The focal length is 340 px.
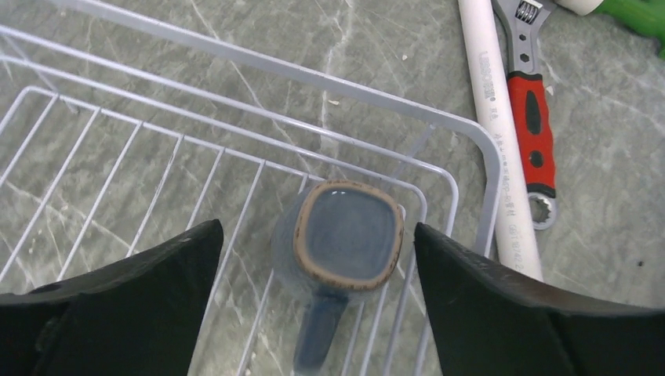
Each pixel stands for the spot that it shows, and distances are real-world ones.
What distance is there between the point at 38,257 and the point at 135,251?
62mm

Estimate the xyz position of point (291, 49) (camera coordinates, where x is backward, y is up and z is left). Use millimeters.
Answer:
(-284, 118, 34)

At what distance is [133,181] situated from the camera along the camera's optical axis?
0.802 ft

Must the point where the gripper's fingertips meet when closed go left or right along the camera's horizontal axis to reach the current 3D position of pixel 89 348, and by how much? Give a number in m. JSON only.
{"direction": "left", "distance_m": 0.043}

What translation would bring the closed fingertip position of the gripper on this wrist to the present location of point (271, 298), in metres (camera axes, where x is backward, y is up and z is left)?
(-0.084, -0.058, 0.035)

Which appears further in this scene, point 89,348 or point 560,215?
point 560,215

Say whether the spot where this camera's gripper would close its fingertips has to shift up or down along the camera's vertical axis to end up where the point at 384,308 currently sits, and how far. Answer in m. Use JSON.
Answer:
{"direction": "down", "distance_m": 0.066}

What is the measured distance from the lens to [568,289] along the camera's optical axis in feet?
0.836

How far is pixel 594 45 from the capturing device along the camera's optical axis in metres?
0.316

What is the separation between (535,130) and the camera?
0.882 ft

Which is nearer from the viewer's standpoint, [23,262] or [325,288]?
[325,288]

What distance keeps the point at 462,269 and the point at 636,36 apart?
38.4cm

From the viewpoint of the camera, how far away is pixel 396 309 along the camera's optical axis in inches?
9.44

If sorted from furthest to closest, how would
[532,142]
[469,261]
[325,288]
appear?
[532,142]
[325,288]
[469,261]

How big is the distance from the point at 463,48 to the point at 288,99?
0.540 ft

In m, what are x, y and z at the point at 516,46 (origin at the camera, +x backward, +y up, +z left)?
(-0.294, 0.126, -0.162)

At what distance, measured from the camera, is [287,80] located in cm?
27.6

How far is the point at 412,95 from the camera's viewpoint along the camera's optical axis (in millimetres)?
284

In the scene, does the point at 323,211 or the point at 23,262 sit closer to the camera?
the point at 323,211

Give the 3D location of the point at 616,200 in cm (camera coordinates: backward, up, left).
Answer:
(-27.7, -0.9, -23.6)

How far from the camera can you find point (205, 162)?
0.830 ft

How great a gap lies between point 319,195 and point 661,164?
1.081 ft

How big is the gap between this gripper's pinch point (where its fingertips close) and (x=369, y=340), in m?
0.122

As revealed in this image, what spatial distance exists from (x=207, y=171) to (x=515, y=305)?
0.228 meters

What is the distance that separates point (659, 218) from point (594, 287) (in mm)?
88

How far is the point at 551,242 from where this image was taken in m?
0.263

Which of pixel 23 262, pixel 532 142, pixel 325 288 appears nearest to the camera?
pixel 325 288
